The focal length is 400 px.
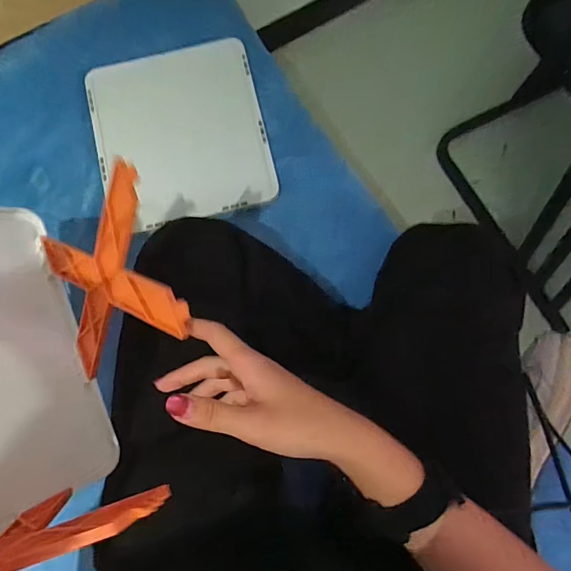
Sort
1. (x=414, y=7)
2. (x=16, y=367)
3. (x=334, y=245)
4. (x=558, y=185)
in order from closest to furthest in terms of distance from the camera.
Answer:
(x=16, y=367), (x=334, y=245), (x=558, y=185), (x=414, y=7)

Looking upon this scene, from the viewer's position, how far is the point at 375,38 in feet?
3.802

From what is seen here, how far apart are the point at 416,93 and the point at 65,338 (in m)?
1.190

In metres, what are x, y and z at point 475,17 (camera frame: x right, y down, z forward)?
(0.484, -0.680, 1.013)

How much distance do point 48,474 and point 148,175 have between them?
1.251ft

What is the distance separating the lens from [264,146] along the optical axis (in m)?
0.559

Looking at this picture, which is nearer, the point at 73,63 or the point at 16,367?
the point at 16,367

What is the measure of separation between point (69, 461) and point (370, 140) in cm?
125.9

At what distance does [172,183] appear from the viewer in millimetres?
552

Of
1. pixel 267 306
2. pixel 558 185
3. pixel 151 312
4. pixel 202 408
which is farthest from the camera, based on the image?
pixel 558 185

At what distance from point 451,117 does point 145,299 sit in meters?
1.154

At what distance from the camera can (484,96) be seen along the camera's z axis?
3.502ft

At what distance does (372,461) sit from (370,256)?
12.73 inches

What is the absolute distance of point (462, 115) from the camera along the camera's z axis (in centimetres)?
112.8

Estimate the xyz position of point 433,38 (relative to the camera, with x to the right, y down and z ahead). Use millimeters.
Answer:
(406, -678, 1093)

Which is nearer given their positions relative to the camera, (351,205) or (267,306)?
(267,306)

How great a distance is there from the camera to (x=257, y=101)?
57.0 centimetres

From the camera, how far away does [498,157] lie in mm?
1077

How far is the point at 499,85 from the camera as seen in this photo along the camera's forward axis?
1.029 metres

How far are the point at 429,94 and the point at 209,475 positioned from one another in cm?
120.2

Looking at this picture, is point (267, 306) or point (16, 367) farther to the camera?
point (267, 306)

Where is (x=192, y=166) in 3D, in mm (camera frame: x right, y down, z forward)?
(-130, -166, 555)

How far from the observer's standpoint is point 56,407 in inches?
14.02
